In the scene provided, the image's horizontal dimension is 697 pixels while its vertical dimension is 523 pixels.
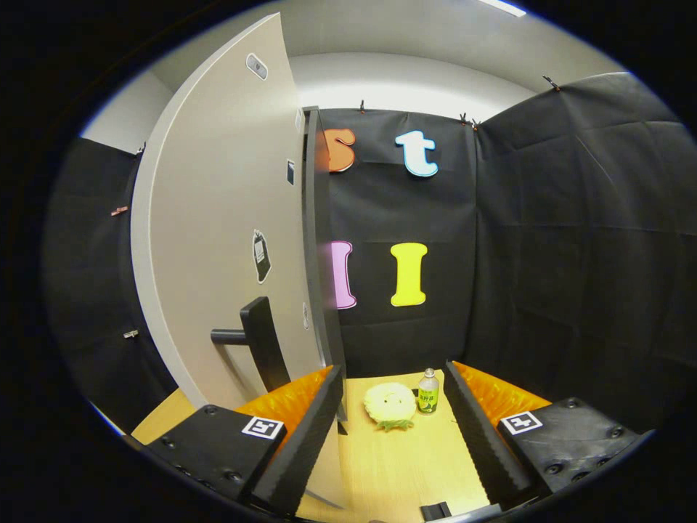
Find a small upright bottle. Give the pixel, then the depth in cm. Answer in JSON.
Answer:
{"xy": [428, 391], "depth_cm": 56.0}

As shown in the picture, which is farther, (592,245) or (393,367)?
(393,367)

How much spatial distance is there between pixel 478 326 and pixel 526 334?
29.7 cm

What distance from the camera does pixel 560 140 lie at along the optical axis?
442 mm

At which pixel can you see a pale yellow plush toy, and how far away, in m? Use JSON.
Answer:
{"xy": [390, 404], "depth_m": 0.579}

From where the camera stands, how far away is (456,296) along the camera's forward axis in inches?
39.09

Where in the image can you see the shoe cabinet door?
(224, 240)

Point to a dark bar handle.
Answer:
[261,345]

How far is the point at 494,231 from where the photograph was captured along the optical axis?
0.850 metres

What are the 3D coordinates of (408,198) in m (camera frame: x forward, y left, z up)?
(0.939, -0.241, 0.304)

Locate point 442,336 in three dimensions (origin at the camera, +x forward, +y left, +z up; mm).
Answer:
(1017, -438, -413)

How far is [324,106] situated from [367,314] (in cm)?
113.0

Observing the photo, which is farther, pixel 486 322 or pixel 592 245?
pixel 486 322

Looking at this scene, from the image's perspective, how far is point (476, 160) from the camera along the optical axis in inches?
35.83

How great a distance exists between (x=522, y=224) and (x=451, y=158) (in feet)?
1.566

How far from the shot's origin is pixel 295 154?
374 millimetres

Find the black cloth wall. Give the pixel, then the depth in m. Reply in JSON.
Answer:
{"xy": [572, 240], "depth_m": 0.480}

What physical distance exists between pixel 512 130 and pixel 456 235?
23.83 inches

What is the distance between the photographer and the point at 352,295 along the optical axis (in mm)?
981

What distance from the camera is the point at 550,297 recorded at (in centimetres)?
56.6

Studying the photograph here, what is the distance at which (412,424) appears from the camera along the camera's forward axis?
1.693ft
